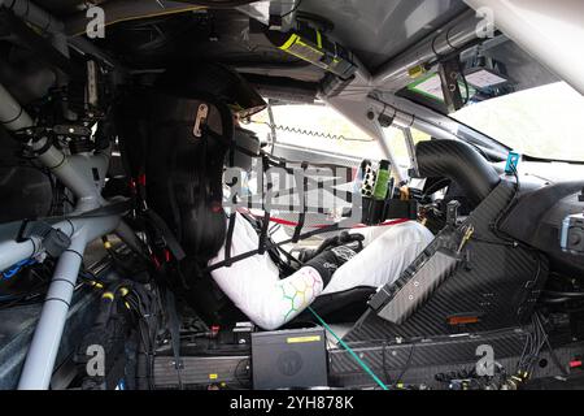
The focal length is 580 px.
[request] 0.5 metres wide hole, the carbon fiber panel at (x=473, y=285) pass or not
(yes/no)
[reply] Yes
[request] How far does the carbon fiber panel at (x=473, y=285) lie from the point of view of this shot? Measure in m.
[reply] 1.80 metres
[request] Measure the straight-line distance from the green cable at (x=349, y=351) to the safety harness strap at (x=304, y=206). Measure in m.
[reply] 0.47 metres
